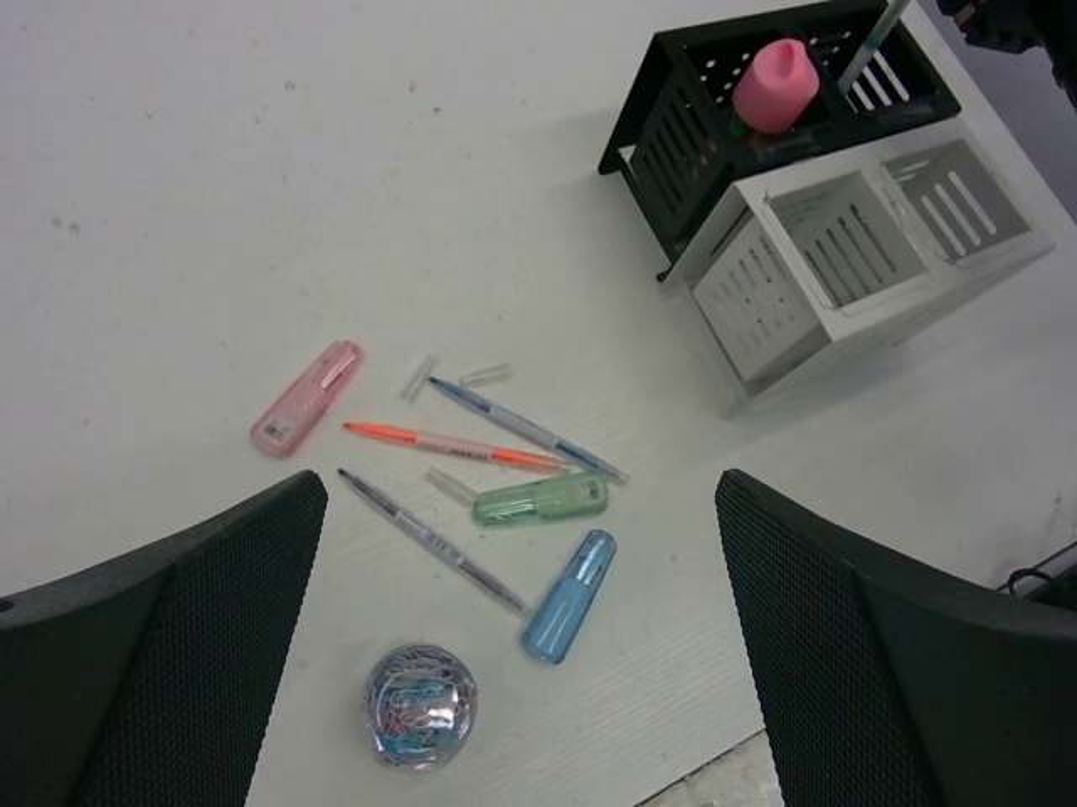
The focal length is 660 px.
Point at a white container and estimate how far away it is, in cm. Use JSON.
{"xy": [832, 256], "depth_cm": 43.2}
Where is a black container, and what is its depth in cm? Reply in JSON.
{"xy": [675, 150], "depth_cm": 42.9}
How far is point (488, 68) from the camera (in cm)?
52.5
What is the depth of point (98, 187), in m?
0.426
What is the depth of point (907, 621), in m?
0.073
